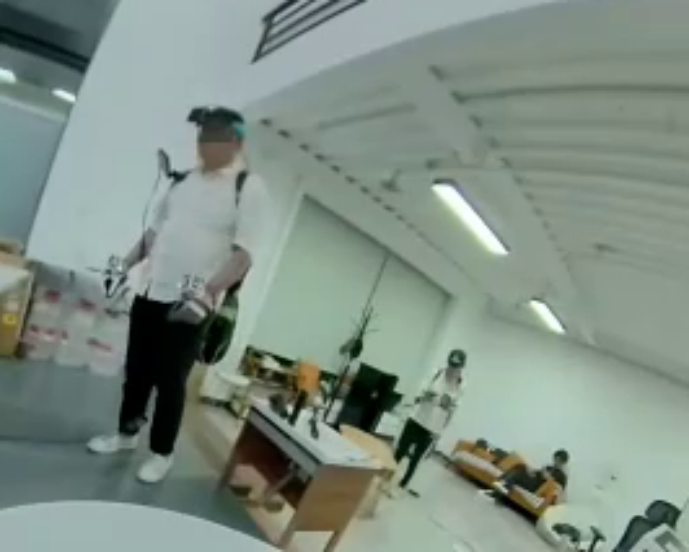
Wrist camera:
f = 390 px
I want to know how far the point at (11, 307) is from the camera. Give it in meters.
Estimated at 1.97 meters.

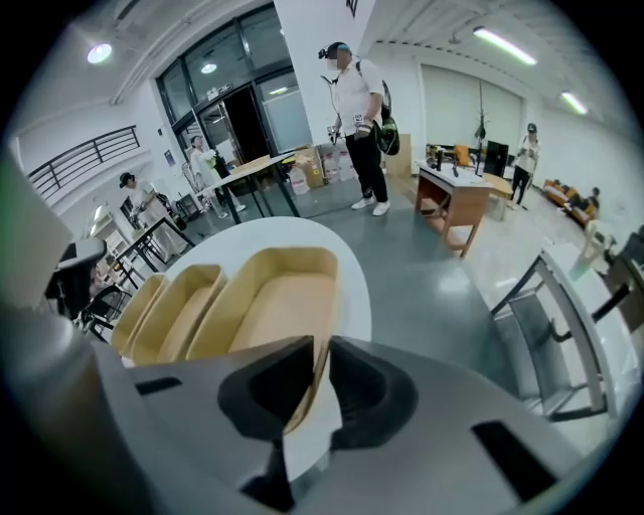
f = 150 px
I want to know how far the point at (422, 167) is from the camera. Give it in meters.
Estimated at 1.15 meters.

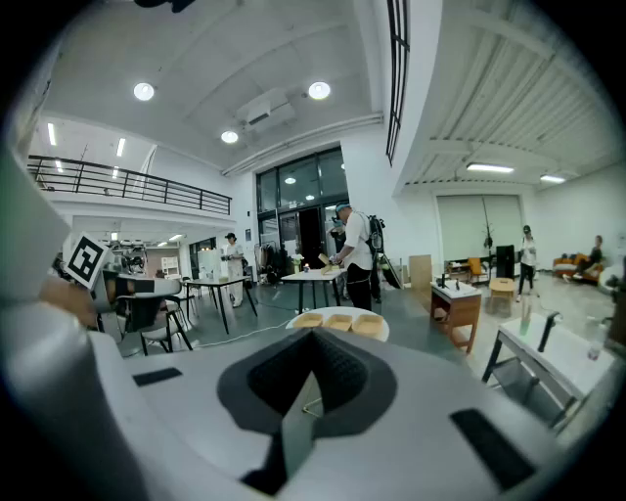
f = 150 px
I want to know how far the point at (287, 318) is from the camera. Give it in meters.
Estimated at 2.26 meters.

